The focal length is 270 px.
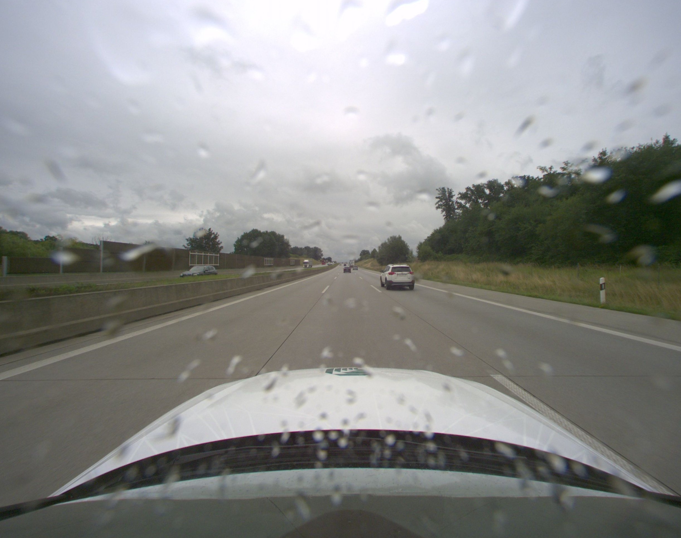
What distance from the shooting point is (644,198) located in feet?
82.5

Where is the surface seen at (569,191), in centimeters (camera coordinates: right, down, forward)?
(3834, -1281, 4458)

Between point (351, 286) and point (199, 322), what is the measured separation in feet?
44.8

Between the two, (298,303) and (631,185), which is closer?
(298,303)

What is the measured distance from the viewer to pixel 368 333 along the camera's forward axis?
6179 millimetres

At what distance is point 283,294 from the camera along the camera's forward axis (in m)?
15.5

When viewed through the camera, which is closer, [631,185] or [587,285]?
[587,285]

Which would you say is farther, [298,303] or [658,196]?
[658,196]

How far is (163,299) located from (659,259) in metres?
36.7

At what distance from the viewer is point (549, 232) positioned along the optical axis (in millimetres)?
35038

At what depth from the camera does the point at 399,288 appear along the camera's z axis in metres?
18.2

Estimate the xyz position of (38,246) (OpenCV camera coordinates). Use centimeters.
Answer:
(-4487, -325, 4081)

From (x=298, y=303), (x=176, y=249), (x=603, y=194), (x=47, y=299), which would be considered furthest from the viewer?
(x=176, y=249)

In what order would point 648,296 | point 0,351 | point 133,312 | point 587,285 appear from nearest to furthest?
point 0,351
point 133,312
point 648,296
point 587,285

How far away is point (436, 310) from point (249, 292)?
39.9 feet

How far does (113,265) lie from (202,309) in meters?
29.1

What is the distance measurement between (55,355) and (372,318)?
678 centimetres

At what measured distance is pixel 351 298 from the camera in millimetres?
13171

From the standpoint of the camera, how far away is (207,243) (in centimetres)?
5713

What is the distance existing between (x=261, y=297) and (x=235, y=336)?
27.0 ft

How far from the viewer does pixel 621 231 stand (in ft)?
83.6

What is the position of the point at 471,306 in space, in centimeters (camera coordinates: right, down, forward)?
(492, 138, 1010)

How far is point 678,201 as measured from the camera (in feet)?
75.9
